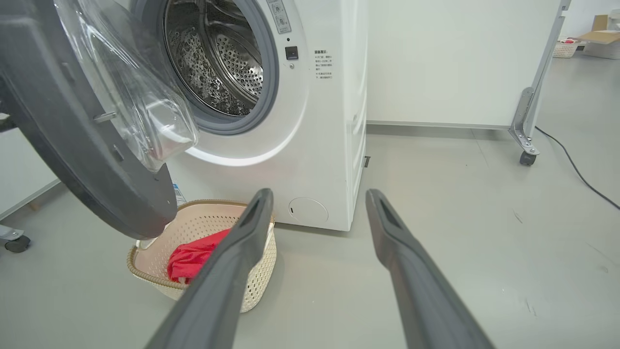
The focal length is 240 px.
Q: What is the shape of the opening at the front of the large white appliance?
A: Round
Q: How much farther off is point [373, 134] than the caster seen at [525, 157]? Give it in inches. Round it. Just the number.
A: 13
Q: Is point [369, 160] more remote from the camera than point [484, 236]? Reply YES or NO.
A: YES
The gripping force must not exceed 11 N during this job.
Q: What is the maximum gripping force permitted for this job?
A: 11 N
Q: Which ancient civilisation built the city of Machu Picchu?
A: Machu Picchu was built by the Inca civilisation.
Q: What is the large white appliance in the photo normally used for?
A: It is normally used for washing clothes.
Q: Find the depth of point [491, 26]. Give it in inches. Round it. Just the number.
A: 28
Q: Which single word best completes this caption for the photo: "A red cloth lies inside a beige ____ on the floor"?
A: Basket
